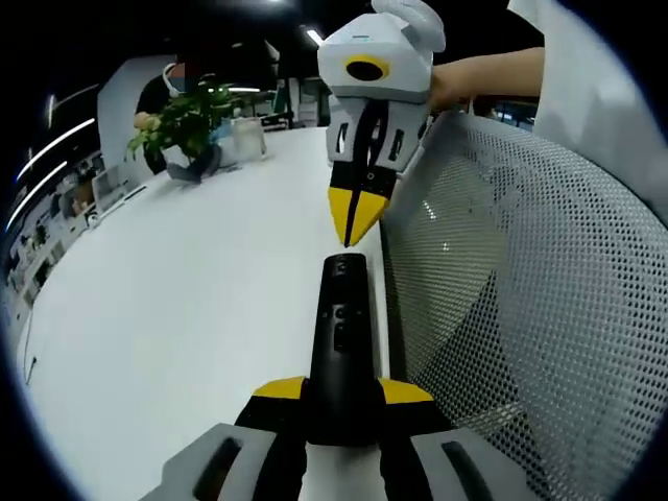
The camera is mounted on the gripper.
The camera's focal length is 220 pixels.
* **white table position in the image:** column 177, row 313
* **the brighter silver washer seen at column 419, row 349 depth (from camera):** Can't see any brighter silver washer.
* **pixel column 307, row 385 distance from the potted plant seen at column 185, row 124:** 68cm.
* **pixel column 332, row 277 z-depth:** 16cm.
* **pixel column 229, row 186 camera range:** 41cm.
